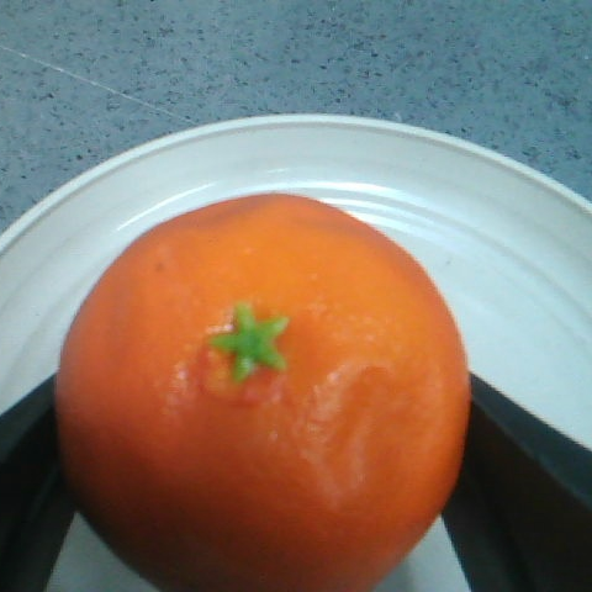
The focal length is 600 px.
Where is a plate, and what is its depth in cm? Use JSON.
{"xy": [544, 280], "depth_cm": 17.5}
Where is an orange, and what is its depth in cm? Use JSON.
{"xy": [291, 475], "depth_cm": 7.7}
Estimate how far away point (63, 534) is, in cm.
9.8
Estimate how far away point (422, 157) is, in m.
0.18
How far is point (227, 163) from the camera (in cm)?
17.9
